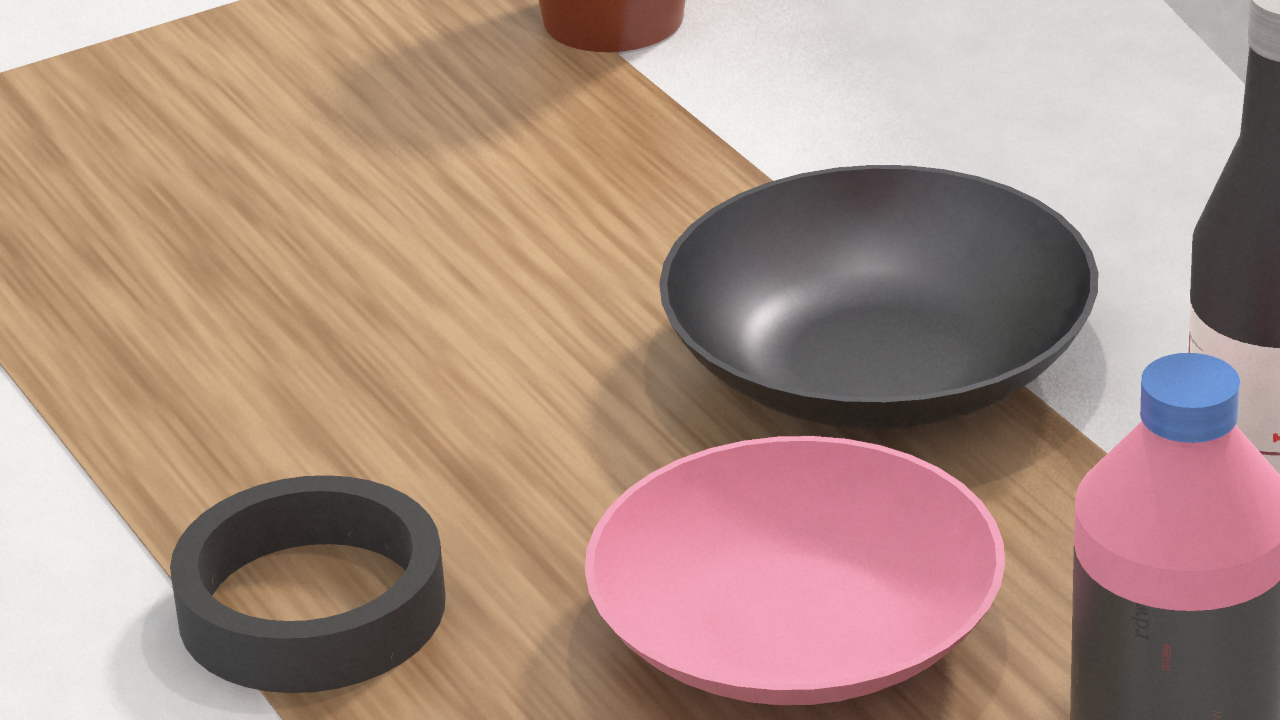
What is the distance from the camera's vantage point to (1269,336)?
1203mm

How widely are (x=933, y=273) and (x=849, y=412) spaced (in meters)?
0.135

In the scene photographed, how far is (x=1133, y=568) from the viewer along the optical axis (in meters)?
1.125

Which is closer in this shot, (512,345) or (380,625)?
(380,625)

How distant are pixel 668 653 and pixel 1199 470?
0.727ft

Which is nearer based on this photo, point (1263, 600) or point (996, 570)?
point (1263, 600)

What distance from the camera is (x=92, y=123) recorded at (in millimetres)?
1599

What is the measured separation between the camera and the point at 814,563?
1.303m

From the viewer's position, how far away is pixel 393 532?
1.314 metres

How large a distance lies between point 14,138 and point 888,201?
1.299 ft

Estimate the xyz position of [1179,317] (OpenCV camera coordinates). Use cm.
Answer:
(21.2, -1.7, 143.2)

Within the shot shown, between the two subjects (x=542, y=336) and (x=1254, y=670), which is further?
(x=542, y=336)

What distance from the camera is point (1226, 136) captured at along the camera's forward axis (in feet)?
5.068

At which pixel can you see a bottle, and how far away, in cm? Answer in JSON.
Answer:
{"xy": [1178, 560], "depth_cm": 111.9}

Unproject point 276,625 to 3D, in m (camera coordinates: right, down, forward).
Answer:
(-0.125, 0.091, 1.256)

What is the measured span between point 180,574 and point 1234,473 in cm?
38.2

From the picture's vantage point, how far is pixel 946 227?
1.452 meters

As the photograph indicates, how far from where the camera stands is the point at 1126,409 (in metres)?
1.382
